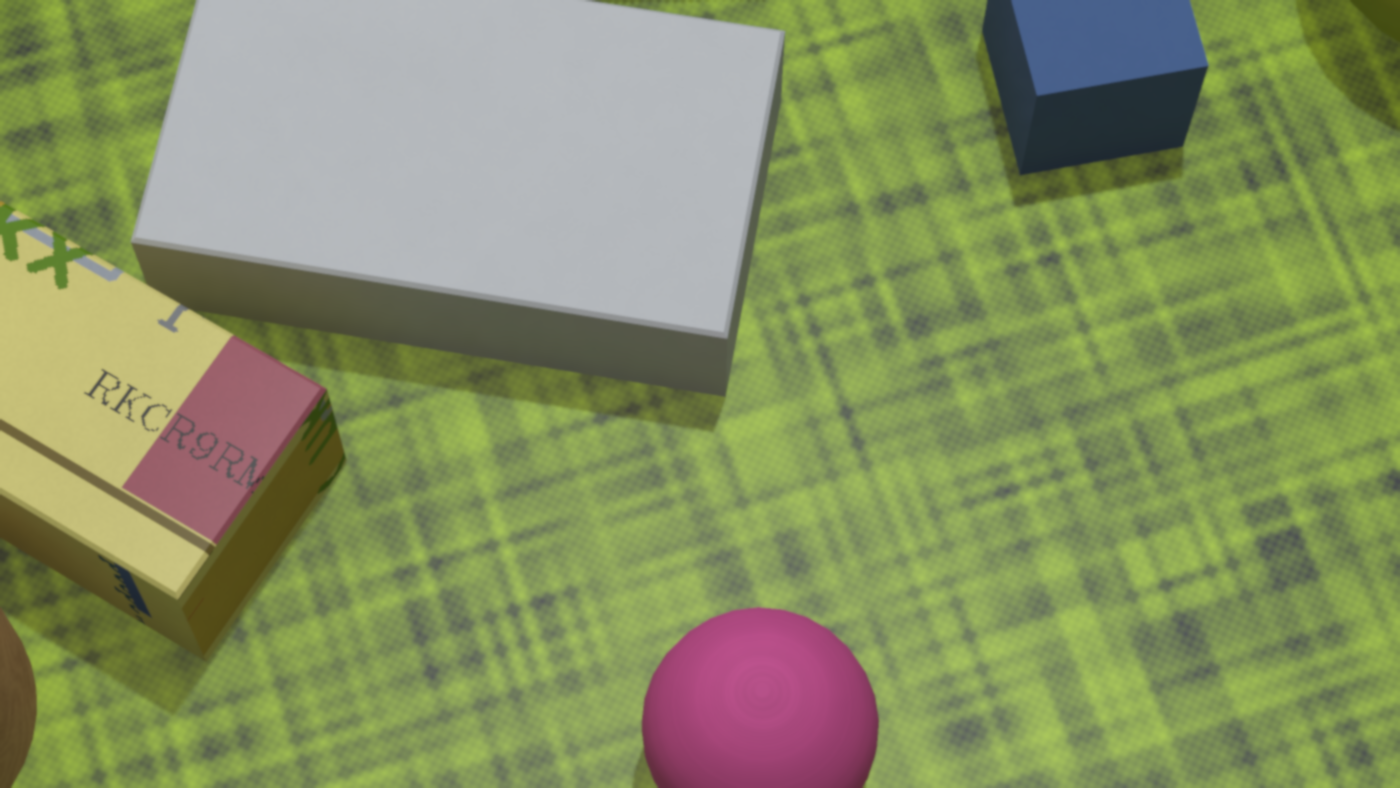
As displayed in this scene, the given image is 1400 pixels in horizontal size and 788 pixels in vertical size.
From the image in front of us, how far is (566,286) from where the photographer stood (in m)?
0.56

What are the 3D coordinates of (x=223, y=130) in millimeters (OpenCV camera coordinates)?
(-87, -48, 577)

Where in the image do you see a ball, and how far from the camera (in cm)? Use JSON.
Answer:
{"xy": [760, 707], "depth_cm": 52.2}

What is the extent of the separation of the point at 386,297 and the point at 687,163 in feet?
0.20

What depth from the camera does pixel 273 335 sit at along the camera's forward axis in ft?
1.94

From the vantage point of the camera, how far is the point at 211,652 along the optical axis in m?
0.57

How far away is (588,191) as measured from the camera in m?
0.57

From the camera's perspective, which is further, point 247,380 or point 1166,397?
point 1166,397

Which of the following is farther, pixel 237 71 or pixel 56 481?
pixel 237 71

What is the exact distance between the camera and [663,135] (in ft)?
1.89

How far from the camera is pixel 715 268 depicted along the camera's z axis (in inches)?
22.29

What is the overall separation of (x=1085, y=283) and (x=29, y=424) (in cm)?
19.8

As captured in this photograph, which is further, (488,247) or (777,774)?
(488,247)

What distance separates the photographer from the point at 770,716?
521 millimetres

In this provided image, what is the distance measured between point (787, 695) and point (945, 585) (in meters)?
0.06

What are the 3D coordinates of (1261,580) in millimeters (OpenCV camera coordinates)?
(102, 34, 574)

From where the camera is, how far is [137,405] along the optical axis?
1.797ft

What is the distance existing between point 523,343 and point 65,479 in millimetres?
89
